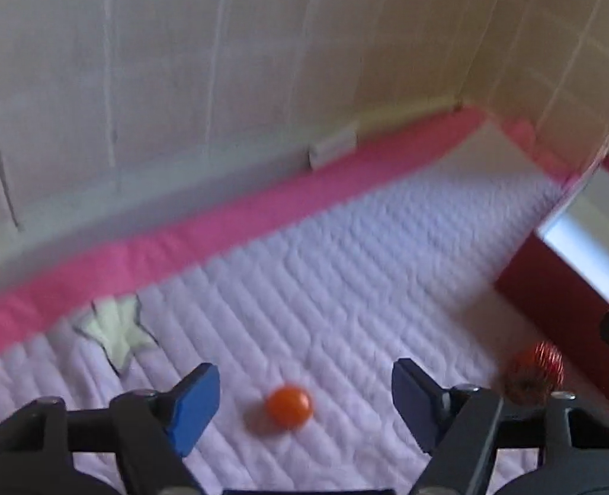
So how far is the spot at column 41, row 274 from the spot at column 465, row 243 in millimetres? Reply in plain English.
Close to 315 millimeters.

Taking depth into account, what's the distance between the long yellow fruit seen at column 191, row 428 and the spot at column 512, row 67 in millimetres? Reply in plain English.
I can't spot any long yellow fruit.

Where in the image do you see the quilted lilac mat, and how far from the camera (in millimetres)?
column 306, row 275, 282 millimeters

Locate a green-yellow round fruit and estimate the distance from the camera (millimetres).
I can't spot any green-yellow round fruit.

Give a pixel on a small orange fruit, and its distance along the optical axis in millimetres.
column 287, row 407, 206 millimeters

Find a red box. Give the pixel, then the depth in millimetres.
column 554, row 299, 280 millimeters

